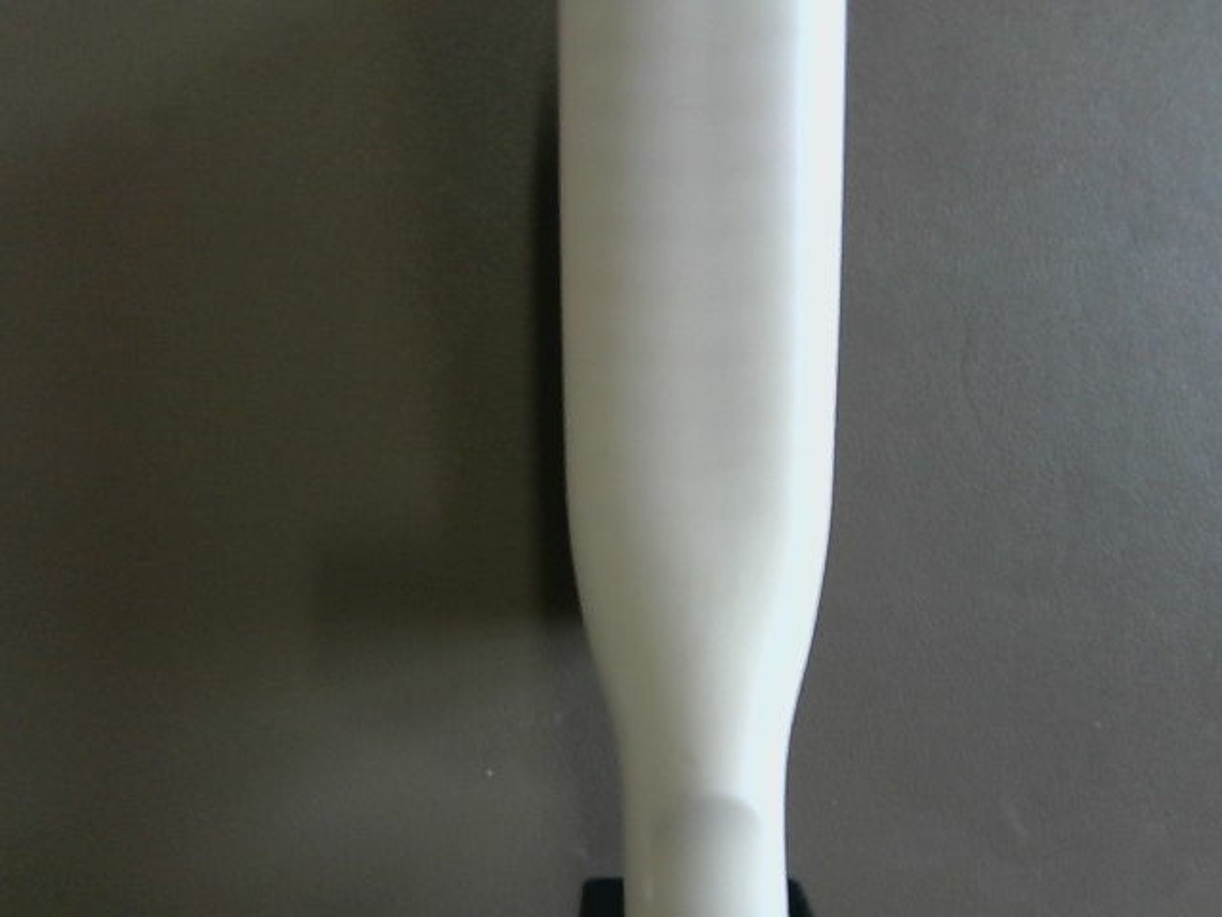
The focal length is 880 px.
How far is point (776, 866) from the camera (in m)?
0.117
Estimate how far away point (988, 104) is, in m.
0.176
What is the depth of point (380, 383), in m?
0.180
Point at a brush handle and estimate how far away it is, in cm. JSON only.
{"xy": [701, 106], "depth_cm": 12.3}
